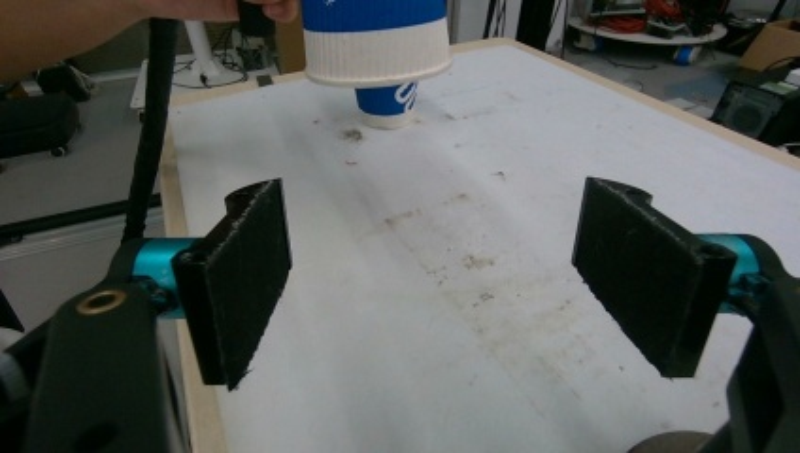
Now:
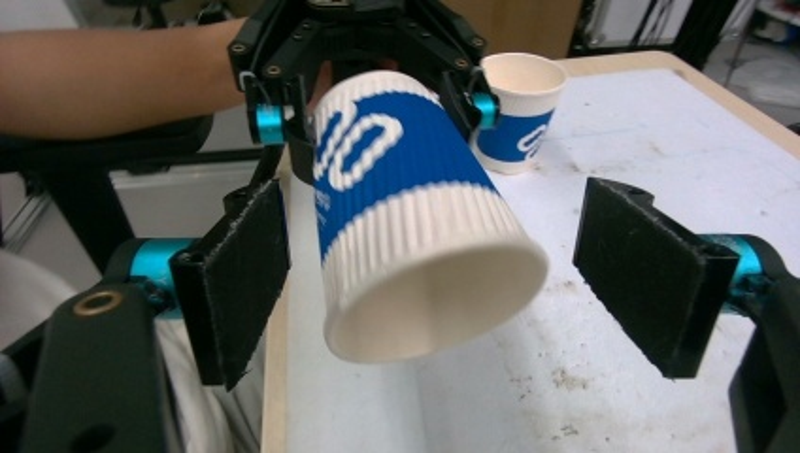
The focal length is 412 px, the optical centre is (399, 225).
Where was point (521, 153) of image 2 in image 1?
[400, 105]
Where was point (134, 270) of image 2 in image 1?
on the gripper
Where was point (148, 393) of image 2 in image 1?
on the gripper
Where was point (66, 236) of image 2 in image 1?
out of view
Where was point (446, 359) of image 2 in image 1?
[365, 270]
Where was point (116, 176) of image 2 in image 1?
out of view
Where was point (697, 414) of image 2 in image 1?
hidden
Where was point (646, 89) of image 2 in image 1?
[495, 59]
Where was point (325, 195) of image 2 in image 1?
moved
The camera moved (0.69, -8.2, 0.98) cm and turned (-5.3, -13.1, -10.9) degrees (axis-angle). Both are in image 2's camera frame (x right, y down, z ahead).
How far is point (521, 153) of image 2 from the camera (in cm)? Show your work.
Match in image 1: (400, 105)
Lens distortion: small
With the camera's turn undone = (400, 105) rotated by (5.3, 13.1, 10.9) degrees = (525, 69)
Disparity in y = 69 - 153 = -84 px
Pixels from centre = 69 - 225 = -156 px
Depth = (focal length × move down - pixels from centre × move ahead) / disparity = (412 × (-8.2) - (-156) × 0.98) / (-84) = (-3378.4 - (-152.88)) / (-84) = -3225.52 / (-84) = 38.4 cm
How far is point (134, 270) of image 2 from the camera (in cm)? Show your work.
Match in image 1: it moves with the camera, so can't triangulate
Depth by eye ≈ 7.8 cm
